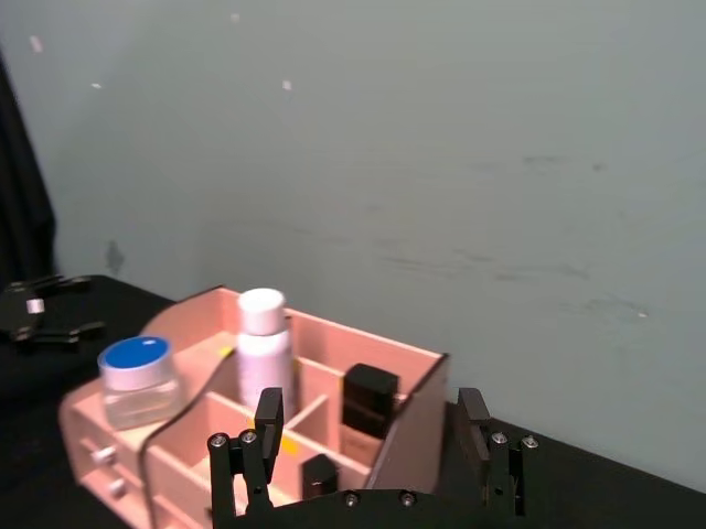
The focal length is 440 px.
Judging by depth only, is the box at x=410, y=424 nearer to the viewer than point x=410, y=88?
Yes.
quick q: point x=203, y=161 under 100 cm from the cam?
Yes.
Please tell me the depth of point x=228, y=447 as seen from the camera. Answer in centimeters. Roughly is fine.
Around 13 cm.
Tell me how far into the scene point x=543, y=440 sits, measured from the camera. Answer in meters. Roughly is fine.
Around 0.46 m.
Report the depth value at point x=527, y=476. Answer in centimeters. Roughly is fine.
Around 12 cm.
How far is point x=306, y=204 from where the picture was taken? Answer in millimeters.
Around 574 mm.
